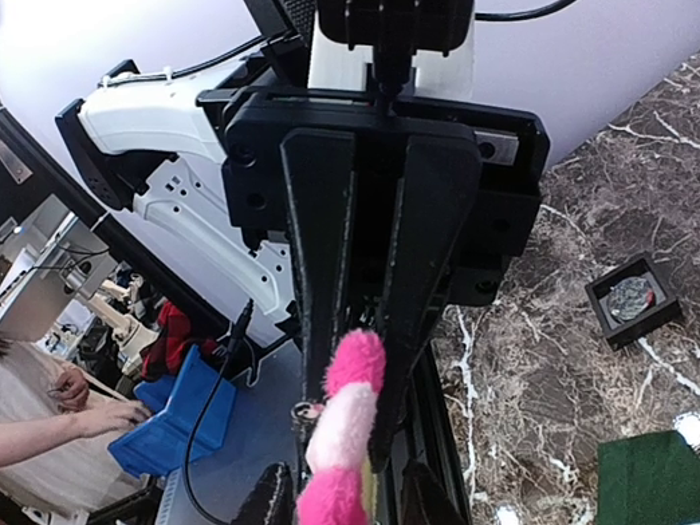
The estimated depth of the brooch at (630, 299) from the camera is 0.338 meters.
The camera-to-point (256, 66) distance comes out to 0.248 meters.
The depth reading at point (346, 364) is 0.086 meters.
